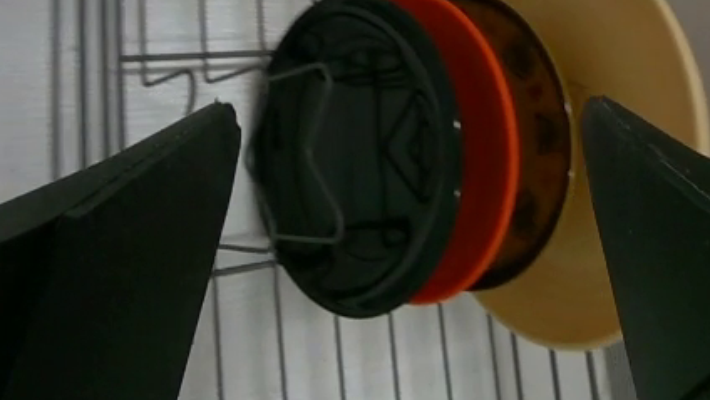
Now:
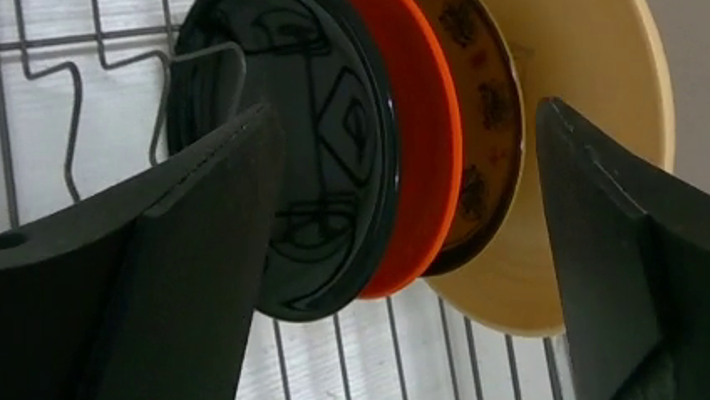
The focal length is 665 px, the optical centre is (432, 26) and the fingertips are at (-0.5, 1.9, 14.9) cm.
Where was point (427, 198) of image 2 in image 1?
[482, 210]
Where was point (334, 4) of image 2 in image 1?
[412, 34]
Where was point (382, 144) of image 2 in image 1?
[444, 161]
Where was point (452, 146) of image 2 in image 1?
[508, 163]
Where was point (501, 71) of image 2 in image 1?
[555, 102]
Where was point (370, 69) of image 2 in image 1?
[439, 92]
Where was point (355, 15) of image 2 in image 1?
[429, 45]
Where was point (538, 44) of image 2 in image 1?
[589, 81]
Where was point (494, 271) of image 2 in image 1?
[541, 292]
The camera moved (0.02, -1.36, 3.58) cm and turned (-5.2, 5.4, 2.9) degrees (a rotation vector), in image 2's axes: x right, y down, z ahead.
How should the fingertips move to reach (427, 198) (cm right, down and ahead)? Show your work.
In image 1: (482, 210)
Lens distortion: small
Corrected for the turn = (482, 210) rotated by (5.2, -5.4, -2.9) degrees = (426, 145)
Shift in y = 145 - 198 = -53 px
Pixels from centre = 145 - 26 = 119 px
Depth = (focal length * move down - pixels from centre * move ahead) / shift = (665 * (-1.36) - 119 * 3.58) / (-53) = (-904.4 - 426.02) / (-53) = -1330.42 / (-53) = 25.1 cm
Right of the camera = (x - centre x) * depth / focal length = (427 - 432) * 25.1 / 665 = -0.2 cm
Down from the camera = (y - centre y) * depth / focal length = (198 - 26) * 25.1 / 665 = 6.5 cm
From the fingertips = (right, down, depth) - fingertips = (-0.2, 6.5, 25.1) - (-0.5, 1.9, 14.9) = (0.3, 4.6, 10.2) cm
Would the fingertips close on that exact spot? no
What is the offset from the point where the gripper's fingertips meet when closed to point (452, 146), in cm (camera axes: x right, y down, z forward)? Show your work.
In image 1: (508, 163)
Lens distortion: small
Corrected for the turn = (508, 163) rotated by (5.2, -5.4, -2.9) degrees = (450, 98)
Shift in y = 98 - 146 = -48 px
Pixels from centre = 98 - 26 = 72 px
Depth = (focal length * move down - pixels from centre * move ahead) / shift = (665 * (-1.36) - 72 * 3.58) / (-48) = (-904.4 - 257.76) / (-48) = -1162.16 / (-48) = 24.2 cm
Right of the camera = (x - centre x) * depth / focal length = (452 - 432) * 24.2 / 665 = 0.7 cm
Down from the camera = (y - centre y) * depth / focal length = (146 - 26) * 24.2 / 665 = 4.4 cm
From the fingertips = (right, down, depth) - fingertips = (0.7, 4.4, 24.2) - (-0.5, 1.9, 14.9) = (1.2, 2.5, 9.3) cm
Would the fingertips close on that exact spot? no
